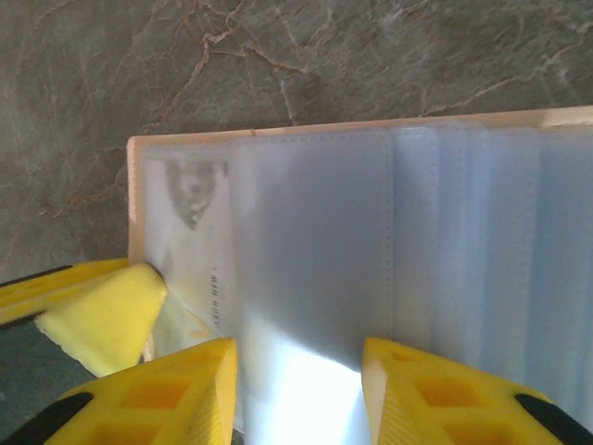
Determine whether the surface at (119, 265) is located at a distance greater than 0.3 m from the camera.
Nope
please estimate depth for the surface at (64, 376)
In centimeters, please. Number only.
10.5
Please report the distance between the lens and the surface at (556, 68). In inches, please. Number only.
2.8
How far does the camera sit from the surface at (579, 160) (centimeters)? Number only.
6.7
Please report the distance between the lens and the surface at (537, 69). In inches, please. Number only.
2.9
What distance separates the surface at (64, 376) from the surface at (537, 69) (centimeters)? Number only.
14.4
